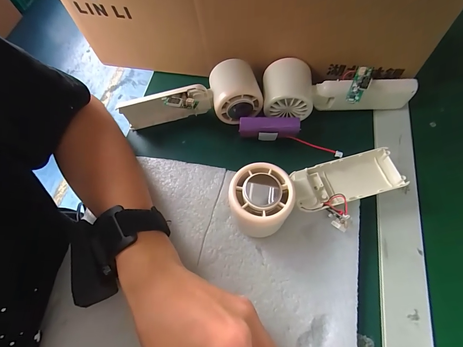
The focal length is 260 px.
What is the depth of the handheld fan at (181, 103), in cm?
30.3
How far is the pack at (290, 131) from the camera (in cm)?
29.2
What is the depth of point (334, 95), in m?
0.270
